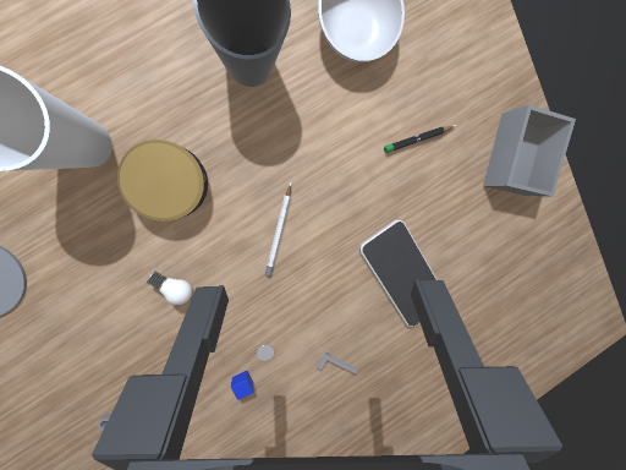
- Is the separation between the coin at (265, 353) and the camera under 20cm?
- no
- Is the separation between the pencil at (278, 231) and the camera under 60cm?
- yes
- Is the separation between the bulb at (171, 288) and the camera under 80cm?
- yes
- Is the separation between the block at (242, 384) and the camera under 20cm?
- no
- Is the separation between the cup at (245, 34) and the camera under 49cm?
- yes
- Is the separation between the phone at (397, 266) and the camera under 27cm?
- no
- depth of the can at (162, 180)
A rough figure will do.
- around 30cm
